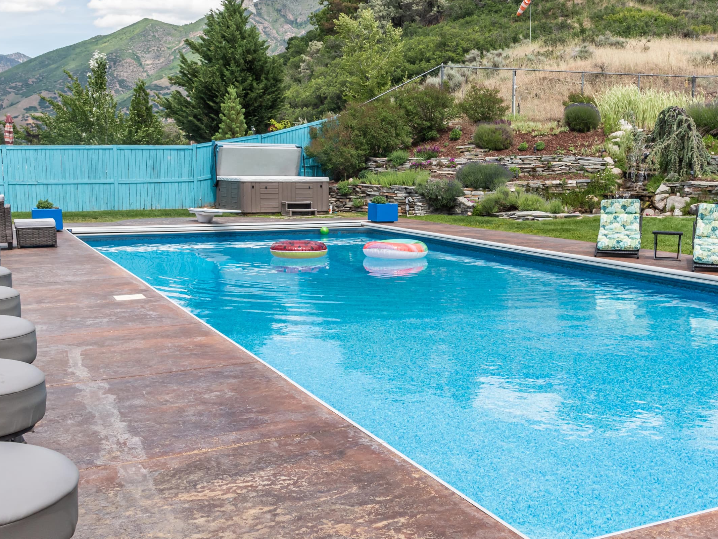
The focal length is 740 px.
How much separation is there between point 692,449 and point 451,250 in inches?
346

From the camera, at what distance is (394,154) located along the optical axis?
18878 mm

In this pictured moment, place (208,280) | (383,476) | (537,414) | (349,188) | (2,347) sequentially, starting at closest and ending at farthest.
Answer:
(2,347) < (383,476) < (537,414) < (208,280) < (349,188)

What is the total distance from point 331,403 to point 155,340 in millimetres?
1322

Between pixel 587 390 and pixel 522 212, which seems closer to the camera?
pixel 587 390

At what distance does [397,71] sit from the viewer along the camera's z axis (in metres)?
29.2

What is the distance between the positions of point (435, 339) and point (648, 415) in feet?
7.87

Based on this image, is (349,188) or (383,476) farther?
(349,188)

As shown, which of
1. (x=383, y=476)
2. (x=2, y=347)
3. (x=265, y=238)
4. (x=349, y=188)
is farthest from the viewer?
(x=349, y=188)

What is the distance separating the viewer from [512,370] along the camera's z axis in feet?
18.9

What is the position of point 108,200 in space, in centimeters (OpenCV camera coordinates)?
(-630, -174, 1910)

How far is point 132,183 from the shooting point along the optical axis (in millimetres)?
19237

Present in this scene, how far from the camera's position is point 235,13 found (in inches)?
1028

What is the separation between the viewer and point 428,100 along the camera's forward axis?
19.1 metres

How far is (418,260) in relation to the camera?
462 inches

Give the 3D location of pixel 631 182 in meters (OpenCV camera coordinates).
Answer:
(5.98, -1.89, 15.84)

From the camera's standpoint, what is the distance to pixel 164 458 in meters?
3.23

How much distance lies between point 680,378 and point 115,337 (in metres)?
4.25

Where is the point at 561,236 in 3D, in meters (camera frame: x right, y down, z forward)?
(3.56, -0.58, 12.74)

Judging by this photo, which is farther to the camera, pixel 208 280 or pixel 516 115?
pixel 516 115

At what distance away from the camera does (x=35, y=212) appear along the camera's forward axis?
15011 millimetres

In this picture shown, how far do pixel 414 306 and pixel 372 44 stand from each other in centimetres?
2382

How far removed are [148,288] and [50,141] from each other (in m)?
19.6
